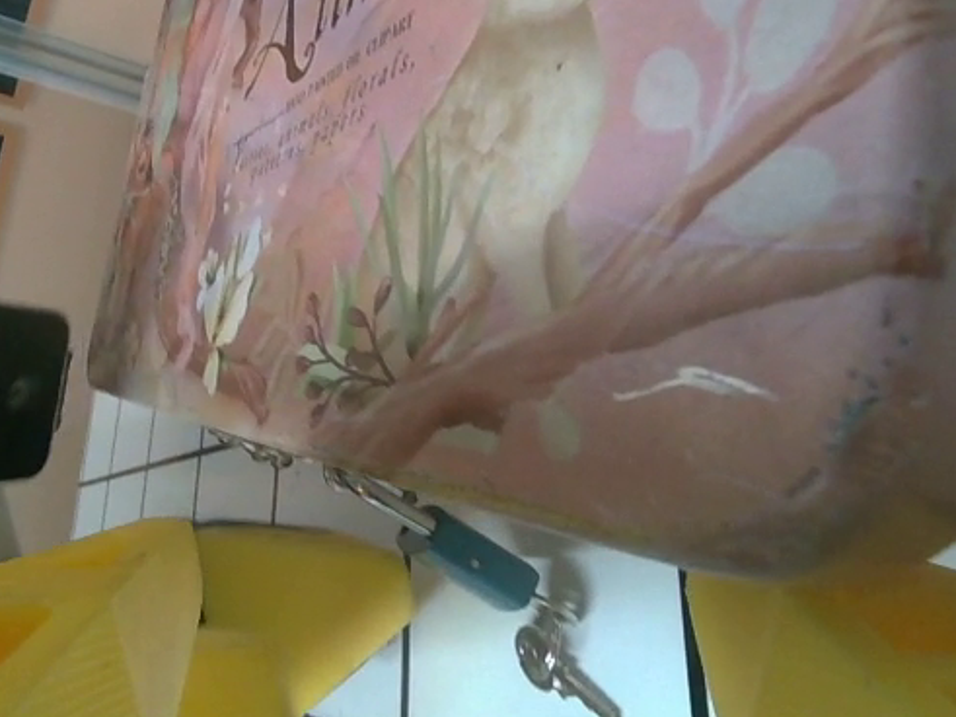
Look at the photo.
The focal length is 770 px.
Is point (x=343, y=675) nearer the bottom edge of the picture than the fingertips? Yep
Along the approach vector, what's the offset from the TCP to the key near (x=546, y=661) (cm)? 4.7 centimeters
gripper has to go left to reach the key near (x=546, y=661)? Nope
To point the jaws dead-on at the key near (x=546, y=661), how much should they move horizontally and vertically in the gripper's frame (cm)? 2.5 centimeters to the right, then 8.4 centimeters down
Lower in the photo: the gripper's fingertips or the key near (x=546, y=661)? The key near (x=546, y=661)
